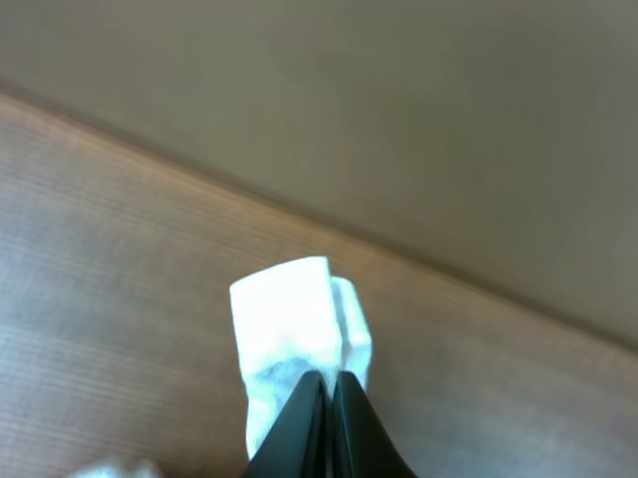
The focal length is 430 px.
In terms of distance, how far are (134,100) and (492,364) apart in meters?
0.243

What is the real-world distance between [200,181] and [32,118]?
0.293 ft

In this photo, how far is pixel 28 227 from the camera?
8.32 inches

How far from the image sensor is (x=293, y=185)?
0.224 meters

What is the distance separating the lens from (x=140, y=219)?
0.227 meters

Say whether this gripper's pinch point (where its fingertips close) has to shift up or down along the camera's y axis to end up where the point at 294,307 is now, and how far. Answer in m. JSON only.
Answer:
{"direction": "up", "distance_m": 0.017}

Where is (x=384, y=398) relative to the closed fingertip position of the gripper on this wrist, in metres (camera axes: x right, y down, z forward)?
(0.034, 0.054, 0.140)

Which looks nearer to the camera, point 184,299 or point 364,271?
point 184,299

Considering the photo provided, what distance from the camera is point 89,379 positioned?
0.654 feet

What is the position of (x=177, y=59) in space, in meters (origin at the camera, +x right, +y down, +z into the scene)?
(-0.052, -0.066, 0.160)

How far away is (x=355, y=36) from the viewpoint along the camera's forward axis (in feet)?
0.416

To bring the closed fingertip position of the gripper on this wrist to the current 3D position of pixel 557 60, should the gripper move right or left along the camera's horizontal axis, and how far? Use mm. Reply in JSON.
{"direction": "right", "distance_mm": 62}

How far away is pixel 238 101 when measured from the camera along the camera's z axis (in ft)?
0.562

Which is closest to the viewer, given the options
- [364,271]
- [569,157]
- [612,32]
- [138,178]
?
[612,32]

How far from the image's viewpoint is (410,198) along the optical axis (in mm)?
202

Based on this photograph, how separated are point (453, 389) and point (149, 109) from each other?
21.9cm

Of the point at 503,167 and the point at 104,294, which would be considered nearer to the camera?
the point at 503,167

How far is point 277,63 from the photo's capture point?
0.146 meters

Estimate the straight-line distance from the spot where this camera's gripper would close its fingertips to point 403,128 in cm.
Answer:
10.1

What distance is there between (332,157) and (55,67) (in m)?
0.126

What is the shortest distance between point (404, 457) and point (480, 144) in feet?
0.557

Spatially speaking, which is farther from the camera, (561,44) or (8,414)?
(8,414)

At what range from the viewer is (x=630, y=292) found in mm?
223

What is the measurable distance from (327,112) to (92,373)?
0.158m

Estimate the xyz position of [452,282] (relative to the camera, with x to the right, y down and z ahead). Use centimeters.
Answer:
(8.5, 2.7, 26.9)

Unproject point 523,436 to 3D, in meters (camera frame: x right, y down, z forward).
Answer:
(0.122, 0.118, 0.251)

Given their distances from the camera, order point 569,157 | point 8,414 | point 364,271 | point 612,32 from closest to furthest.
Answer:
point 612,32, point 569,157, point 8,414, point 364,271
